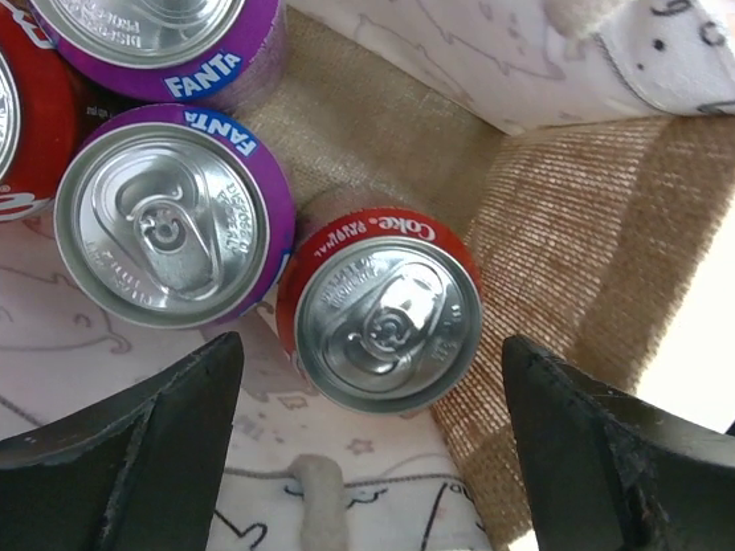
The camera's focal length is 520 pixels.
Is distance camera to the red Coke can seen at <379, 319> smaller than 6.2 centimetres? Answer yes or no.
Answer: no
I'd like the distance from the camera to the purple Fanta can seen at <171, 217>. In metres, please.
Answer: about 0.13 metres
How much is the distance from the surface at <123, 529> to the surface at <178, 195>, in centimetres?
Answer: about 8 centimetres
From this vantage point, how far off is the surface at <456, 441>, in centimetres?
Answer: about 16 centimetres
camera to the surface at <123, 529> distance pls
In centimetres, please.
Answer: about 8 centimetres
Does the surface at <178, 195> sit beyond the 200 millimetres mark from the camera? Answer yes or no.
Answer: no
